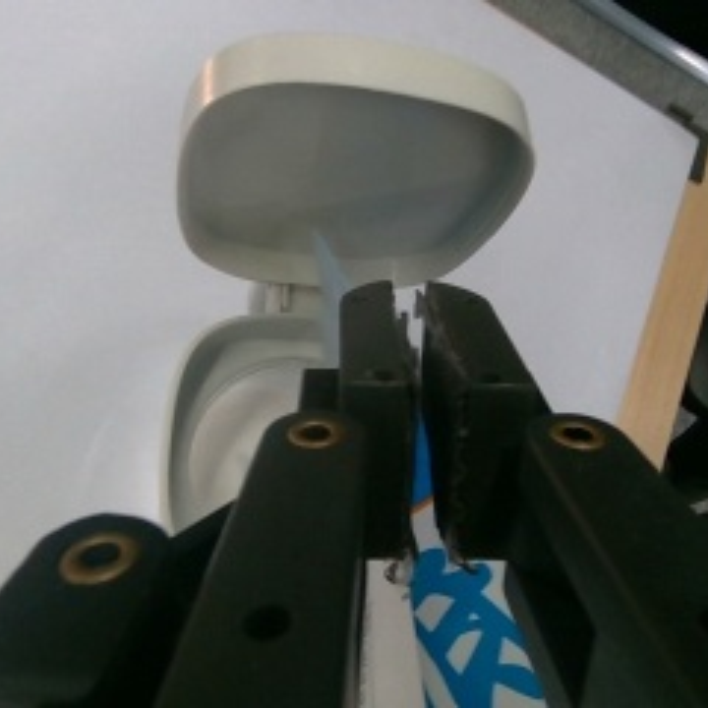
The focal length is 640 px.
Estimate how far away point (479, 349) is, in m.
0.092
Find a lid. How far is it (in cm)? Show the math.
Position in the image: (358, 140)
Opposite edges: (181, 160), (532, 160)
Size in the image = 532 - 181 = 351 px
Physical size: about 7.2 cm
Depth = focal length * physical size / size in the image = 640 * 7.2 / 351 = 13.1 cm
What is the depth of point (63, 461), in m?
0.245
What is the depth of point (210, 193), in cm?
14.4
